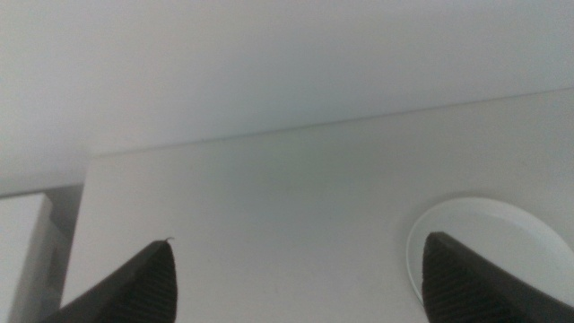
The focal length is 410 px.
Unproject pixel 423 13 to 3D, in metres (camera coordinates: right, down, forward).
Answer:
(0.178, -0.192, 0.529)

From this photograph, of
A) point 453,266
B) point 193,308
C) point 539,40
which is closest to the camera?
point 453,266

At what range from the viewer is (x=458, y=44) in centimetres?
57.6

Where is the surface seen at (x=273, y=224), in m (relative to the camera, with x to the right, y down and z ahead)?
(-0.017, 0.081, 0.521)

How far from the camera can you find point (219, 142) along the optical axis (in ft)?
2.05

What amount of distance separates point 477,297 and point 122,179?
565mm

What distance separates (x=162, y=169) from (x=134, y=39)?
0.19m

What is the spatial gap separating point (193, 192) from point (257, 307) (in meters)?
0.19

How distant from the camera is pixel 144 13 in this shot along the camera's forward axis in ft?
1.51

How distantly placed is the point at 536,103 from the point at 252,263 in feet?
1.71

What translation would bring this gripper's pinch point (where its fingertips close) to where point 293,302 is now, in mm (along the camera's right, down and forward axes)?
(4, 126, 335)

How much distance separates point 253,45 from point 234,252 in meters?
0.26

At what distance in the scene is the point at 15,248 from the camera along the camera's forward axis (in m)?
0.51

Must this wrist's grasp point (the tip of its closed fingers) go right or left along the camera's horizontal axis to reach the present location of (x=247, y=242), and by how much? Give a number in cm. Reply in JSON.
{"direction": "left", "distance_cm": 5.2}

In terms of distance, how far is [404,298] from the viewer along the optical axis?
1.488 feet

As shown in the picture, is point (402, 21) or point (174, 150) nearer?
point (402, 21)

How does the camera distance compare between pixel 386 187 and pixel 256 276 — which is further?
pixel 386 187

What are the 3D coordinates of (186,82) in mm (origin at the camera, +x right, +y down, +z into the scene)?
(-133, -106, 539)

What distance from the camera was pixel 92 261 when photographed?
0.50 m

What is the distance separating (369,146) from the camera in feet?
1.99

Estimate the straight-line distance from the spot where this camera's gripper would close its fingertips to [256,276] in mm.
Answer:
372

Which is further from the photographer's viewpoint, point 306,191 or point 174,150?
point 174,150

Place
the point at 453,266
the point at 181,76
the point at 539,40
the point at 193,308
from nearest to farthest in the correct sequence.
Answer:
1. the point at 453,266
2. the point at 193,308
3. the point at 181,76
4. the point at 539,40

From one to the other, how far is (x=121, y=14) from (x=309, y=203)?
0.32m

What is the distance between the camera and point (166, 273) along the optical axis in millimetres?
110

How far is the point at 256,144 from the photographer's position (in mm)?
617

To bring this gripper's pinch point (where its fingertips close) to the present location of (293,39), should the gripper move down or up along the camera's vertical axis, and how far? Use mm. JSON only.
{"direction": "up", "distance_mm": 188}
